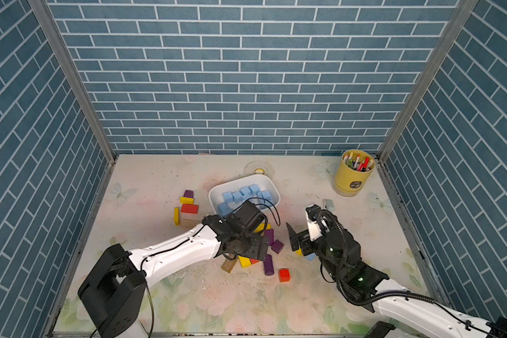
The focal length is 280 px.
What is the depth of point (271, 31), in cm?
87.3
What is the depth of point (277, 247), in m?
0.94
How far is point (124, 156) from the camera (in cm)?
124.1
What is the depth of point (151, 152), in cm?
126.2
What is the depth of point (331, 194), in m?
1.12
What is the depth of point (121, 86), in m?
1.01
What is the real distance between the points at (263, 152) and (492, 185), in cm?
76.4
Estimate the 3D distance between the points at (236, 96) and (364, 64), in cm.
44.6
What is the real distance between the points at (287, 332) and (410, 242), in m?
0.55
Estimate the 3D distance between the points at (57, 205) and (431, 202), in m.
1.24
